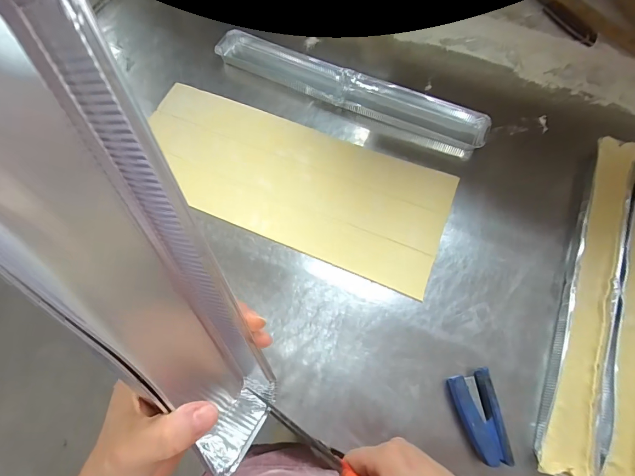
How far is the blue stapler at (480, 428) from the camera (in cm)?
49.1
